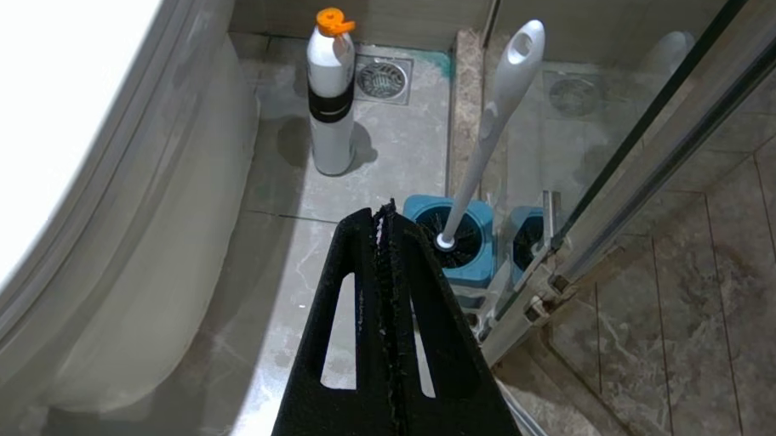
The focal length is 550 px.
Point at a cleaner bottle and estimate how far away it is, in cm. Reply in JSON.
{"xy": [329, 42], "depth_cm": 61.3}
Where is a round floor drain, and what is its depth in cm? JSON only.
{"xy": [382, 78], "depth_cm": 89.3}
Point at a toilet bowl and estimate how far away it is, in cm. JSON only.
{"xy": [15, 99], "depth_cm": 35.6}
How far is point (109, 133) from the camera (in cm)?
35.2
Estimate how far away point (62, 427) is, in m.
0.683
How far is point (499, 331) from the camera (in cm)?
53.4
